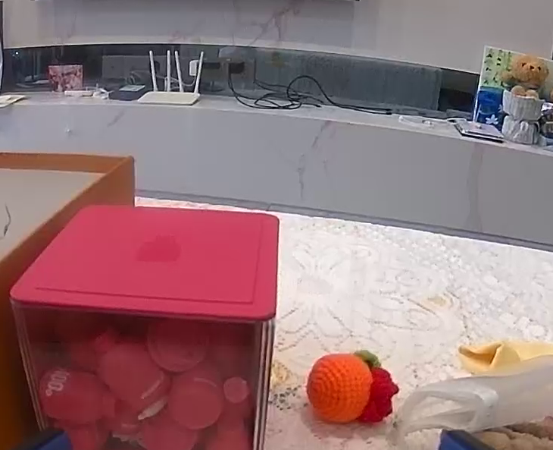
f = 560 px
Q1. Guess how far point (297, 83) is from the lens. Reply in plain English.
A1. About 1984 millimeters from the camera.

Q2. Give me the depth of point (420, 354). Reply in plain English.
A2. That's 437 millimeters.

Q3. How much distance separates the camera from point (260, 165)? Reply in plain English.
A3. The depth is 1842 millimeters.

Q4. How far is point (100, 12) from me, looking through this camera? Reply in plain English.
A4. Looks like 1983 millimeters.

Q5. What's the distance from my viewpoint to point (5, 297)? Reply in plain English.
A5. Its depth is about 270 millimeters.

Q6. What's the z-distance of point (16, 366) from the camera? Reply in plain English.
A6. I'd estimate 283 millimeters.

Q7. the depth at point (184, 404)? Reply in plain English.
A7. Roughly 259 millimeters.

Q8. Quick check: how far is point (184, 404) from point (297, 83)? Reply in plain English.
A8. Roughly 1827 millimeters.

